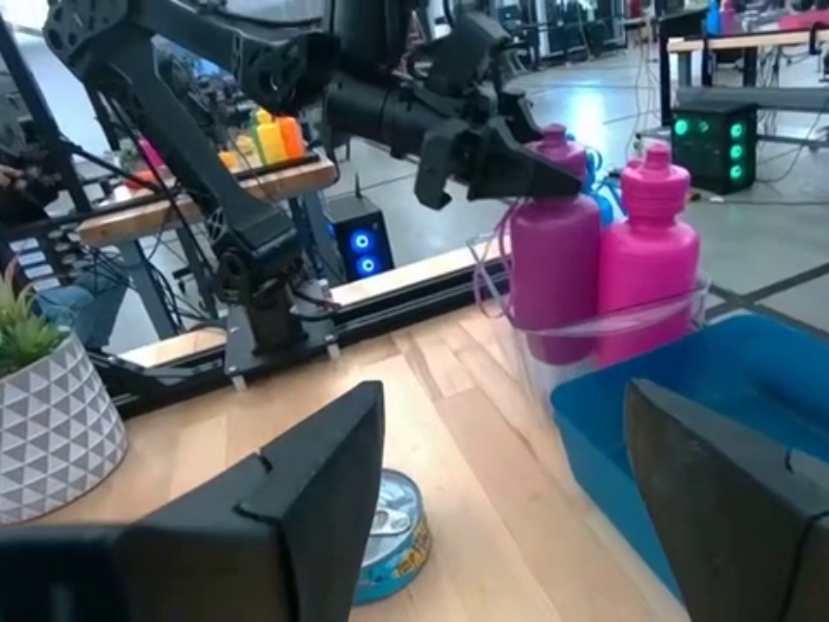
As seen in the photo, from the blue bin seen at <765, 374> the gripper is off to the left.
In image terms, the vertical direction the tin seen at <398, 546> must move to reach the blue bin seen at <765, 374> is up.
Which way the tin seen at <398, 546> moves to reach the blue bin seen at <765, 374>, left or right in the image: right.
